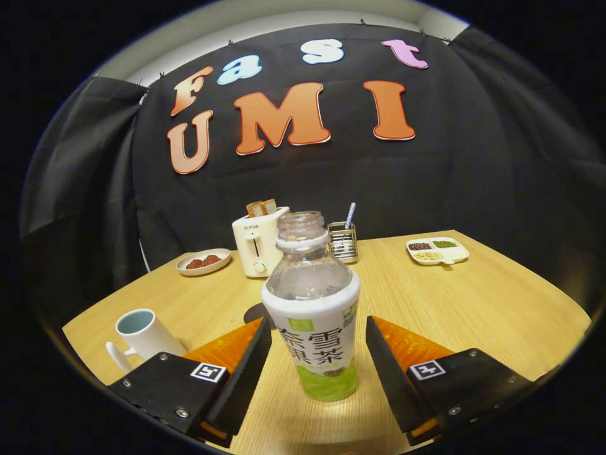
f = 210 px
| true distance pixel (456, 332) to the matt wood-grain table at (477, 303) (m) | 0.08 |
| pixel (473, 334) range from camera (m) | 0.15 |
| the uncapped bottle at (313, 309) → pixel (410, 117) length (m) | 0.72 |
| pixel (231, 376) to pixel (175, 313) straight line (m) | 0.36 |
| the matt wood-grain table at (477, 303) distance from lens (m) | 0.21 |
